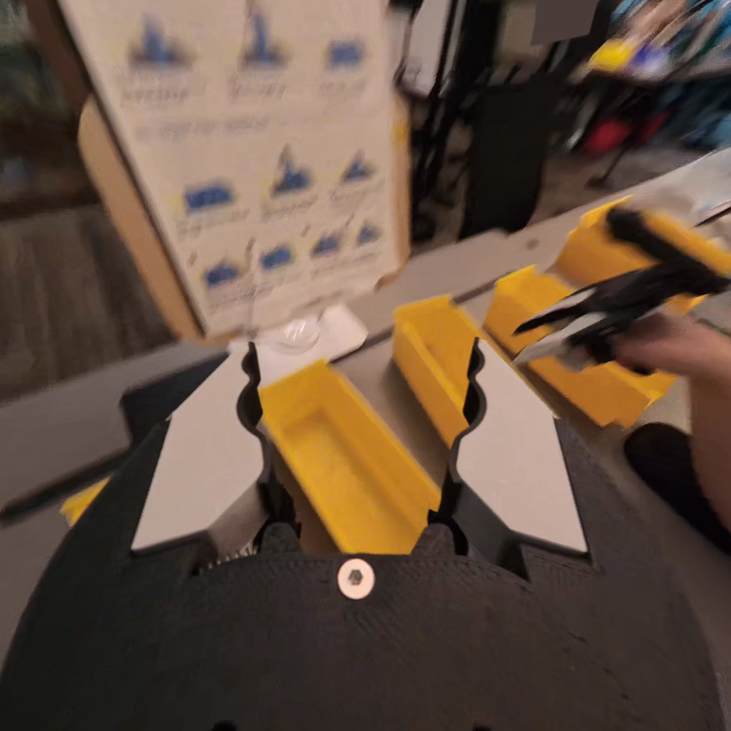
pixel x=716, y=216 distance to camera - 777 millimetres
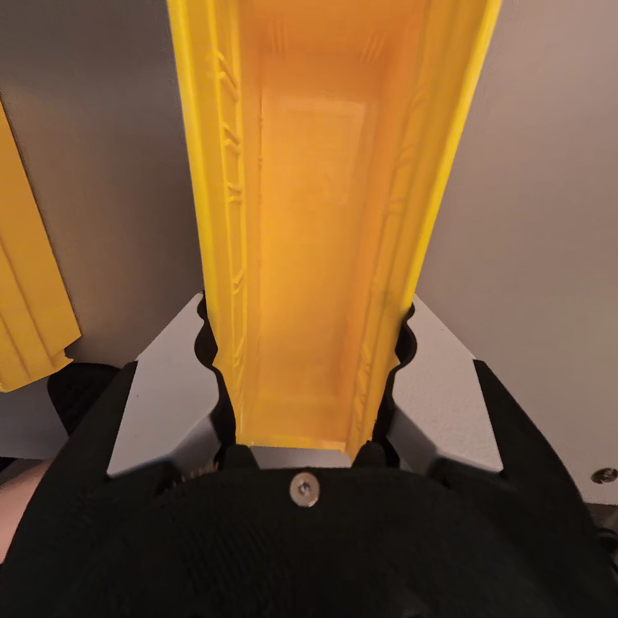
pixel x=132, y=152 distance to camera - 252 millimetres
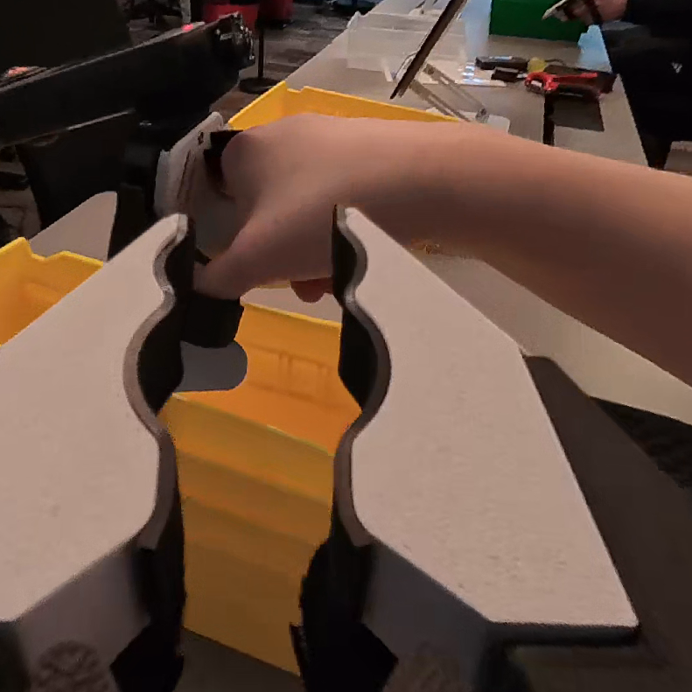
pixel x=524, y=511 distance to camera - 78 millimetres
